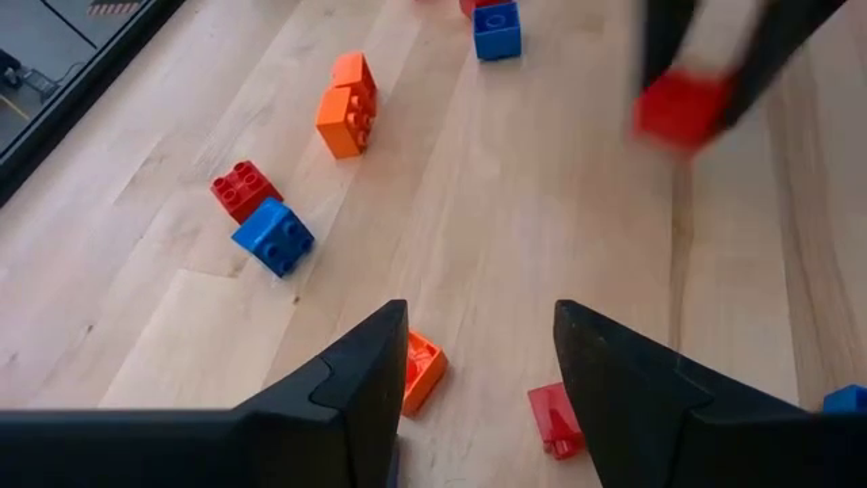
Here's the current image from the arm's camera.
> quick one: in the image, would the small blue block at (272, 235) go down or up to get to the small orange block at (426, 357)?
Down.
> As the image shows it, is the red block at (241, 189) left or right of the small orange block at (426, 357)?
Left.
> Is the width of the small blue block at (272, 235) greater than 70 millimetres? Write 1 for yes and 0 for no.
0
> The small orange block at (426, 357) is where the small blue block at (272, 235) has to end up. Which way does it move, left or right?
Right.
> Relative to where the red block at (241, 189) is in the frame, is the small orange block at (426, 357) up or down?
Down.
